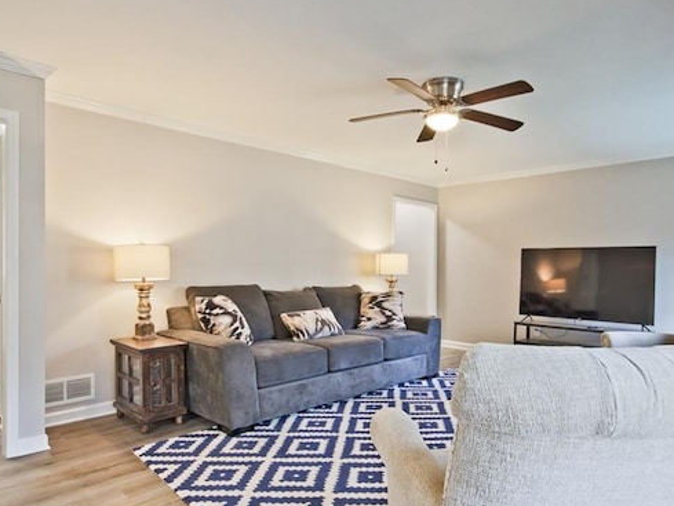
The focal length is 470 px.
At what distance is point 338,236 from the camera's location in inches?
214

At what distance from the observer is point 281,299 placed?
4426 millimetres

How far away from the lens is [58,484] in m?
2.52

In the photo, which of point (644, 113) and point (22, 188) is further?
point (644, 113)

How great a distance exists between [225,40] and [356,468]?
2469 millimetres

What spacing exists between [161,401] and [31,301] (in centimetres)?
106

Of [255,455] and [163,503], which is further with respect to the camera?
[255,455]

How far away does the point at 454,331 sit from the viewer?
21.2 feet

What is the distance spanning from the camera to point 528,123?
12.6 ft

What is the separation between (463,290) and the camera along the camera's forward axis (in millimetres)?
6363

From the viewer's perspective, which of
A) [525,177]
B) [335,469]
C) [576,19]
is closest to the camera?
[576,19]

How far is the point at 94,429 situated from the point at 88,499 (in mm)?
1087

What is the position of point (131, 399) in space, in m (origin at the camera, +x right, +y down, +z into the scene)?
(-1.47, 1.05, 3.44)

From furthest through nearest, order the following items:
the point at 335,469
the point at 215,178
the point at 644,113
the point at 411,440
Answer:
the point at 215,178, the point at 644,113, the point at 335,469, the point at 411,440

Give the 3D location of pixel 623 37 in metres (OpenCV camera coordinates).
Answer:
(1.49, -1.11, 2.37)

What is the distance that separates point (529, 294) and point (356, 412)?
2.87m

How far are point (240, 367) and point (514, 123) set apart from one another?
2.44 meters

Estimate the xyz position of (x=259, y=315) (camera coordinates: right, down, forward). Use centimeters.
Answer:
(-68, 55, 417)

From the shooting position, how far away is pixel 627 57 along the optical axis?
8.49ft

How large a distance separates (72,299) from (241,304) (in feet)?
4.15

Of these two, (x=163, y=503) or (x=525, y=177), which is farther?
(x=525, y=177)

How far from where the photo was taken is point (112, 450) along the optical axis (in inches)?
117

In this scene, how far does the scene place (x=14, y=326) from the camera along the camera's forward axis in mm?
2889
